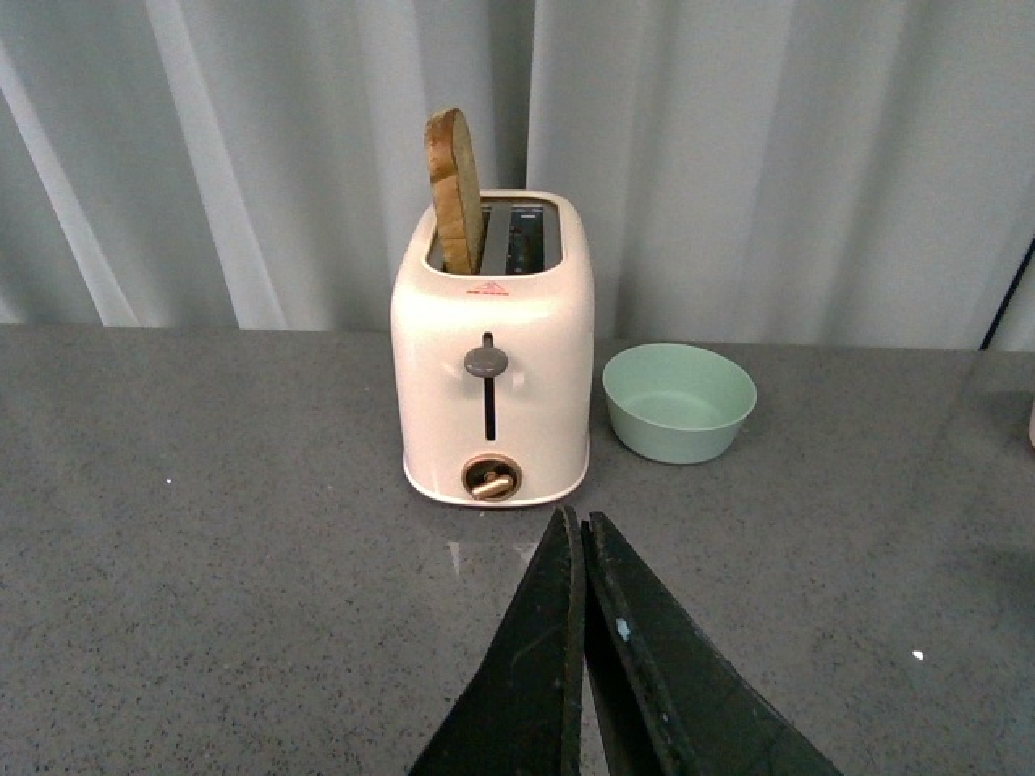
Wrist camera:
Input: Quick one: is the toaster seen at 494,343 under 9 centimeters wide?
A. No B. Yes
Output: A
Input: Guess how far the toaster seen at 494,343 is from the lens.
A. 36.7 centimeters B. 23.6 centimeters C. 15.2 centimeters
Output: A
